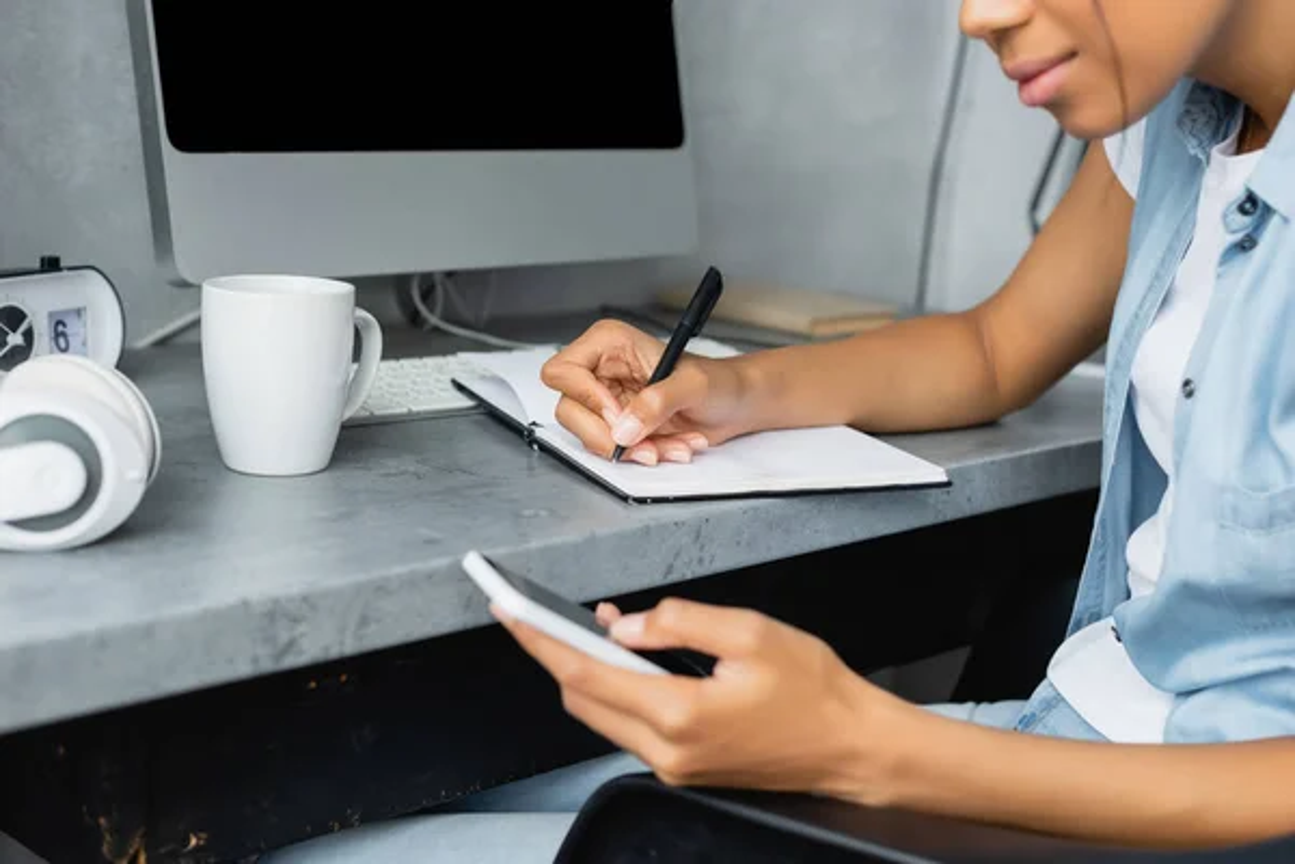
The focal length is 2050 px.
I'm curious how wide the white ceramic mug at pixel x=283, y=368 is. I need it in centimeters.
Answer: 9.5 centimeters
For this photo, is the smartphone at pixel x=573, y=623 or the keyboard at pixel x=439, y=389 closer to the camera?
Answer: the smartphone
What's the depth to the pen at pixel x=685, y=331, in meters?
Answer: 1.077 meters
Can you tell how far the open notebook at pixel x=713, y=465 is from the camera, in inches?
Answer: 40.5 inches
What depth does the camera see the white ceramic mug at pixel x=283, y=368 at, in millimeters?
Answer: 967 millimeters
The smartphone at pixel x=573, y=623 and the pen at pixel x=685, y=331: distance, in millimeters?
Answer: 306 millimeters
